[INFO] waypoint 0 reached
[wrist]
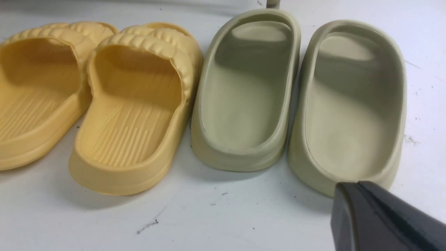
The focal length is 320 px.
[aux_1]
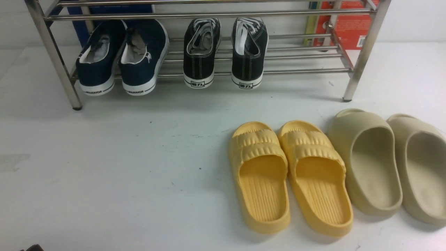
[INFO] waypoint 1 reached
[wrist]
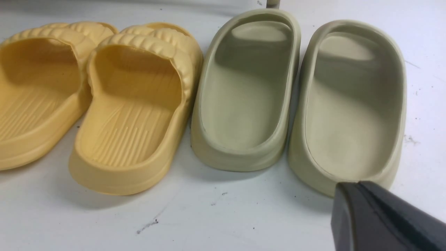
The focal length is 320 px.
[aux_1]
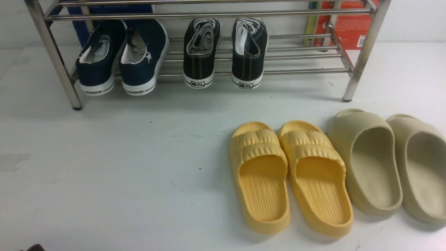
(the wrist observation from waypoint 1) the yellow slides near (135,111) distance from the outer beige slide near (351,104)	209 millimeters.
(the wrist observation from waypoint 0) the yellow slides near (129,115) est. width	93 millimeters.
